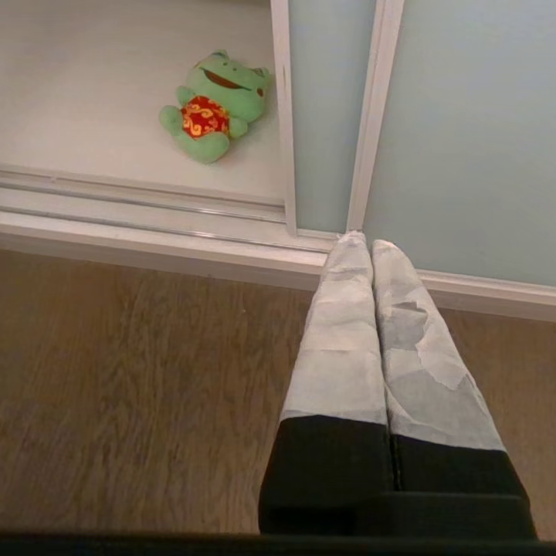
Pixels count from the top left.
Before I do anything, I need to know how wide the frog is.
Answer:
6.3 in
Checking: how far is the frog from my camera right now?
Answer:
28.7 in
